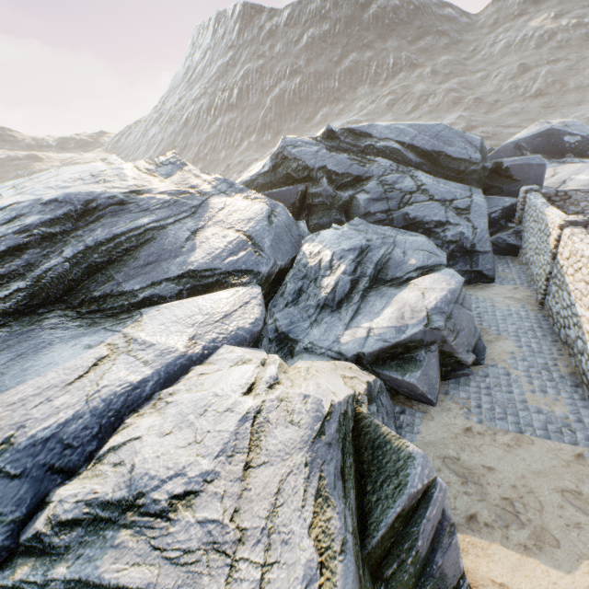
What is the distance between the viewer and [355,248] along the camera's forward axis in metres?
10.5

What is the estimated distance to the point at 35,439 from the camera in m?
4.82

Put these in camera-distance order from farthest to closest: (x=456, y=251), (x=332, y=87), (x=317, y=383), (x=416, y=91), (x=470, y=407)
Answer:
(x=332, y=87), (x=416, y=91), (x=456, y=251), (x=470, y=407), (x=317, y=383)

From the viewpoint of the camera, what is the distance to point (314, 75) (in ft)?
241

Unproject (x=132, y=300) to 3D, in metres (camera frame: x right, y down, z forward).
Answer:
(-4.61, 0.17, 8.35)

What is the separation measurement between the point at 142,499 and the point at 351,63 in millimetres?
92011

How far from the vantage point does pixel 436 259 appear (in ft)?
32.5

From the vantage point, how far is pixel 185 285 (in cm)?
855

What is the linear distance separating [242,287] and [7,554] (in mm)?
6086

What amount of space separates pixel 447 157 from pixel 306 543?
18.7m

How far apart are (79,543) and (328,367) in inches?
187

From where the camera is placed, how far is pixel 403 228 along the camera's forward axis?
13461 millimetres

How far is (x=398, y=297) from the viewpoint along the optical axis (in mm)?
8906

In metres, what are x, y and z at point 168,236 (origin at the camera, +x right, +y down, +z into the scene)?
(-4.27, -1.98, 10.00)

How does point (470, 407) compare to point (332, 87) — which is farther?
point (332, 87)

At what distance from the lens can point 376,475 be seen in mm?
3855

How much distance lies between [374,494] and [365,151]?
1712 centimetres

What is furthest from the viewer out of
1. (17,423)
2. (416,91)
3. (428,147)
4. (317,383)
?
(416,91)

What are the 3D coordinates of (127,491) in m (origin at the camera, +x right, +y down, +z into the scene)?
(-2.08, 2.46, 3.67)

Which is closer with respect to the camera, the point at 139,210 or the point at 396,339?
the point at 396,339

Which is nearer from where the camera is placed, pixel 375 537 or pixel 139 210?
pixel 375 537

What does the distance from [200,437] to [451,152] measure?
18.6 m

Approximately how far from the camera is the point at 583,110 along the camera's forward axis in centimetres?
3988
